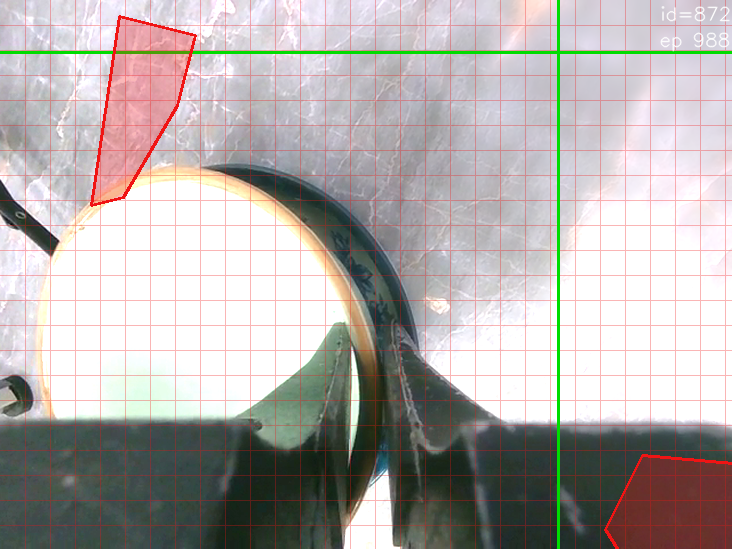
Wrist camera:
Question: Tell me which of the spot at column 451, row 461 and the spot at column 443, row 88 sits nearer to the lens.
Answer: spot at column 451, row 461

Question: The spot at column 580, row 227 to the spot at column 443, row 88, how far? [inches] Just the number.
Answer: 2.8

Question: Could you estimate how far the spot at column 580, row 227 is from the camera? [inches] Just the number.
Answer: 6.8

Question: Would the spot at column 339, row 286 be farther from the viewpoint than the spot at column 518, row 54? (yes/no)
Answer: no

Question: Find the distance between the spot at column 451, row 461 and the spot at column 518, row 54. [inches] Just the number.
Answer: 6.4

